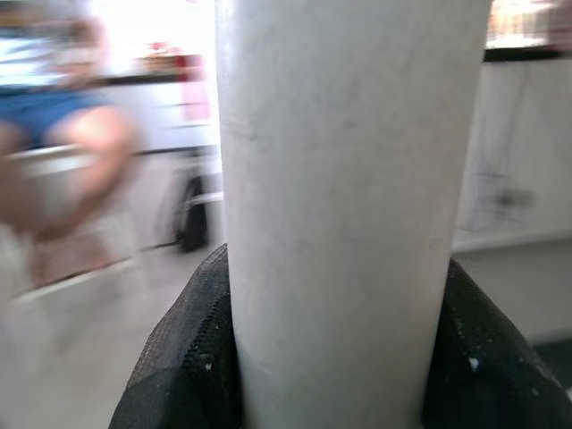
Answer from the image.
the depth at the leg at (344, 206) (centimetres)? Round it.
5 centimetres
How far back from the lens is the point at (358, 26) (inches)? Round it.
2 inches
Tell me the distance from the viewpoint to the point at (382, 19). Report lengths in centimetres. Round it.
5 centimetres
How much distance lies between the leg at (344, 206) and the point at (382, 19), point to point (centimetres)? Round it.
3 centimetres
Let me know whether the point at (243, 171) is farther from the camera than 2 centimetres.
Yes
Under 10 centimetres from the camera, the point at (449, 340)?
Yes
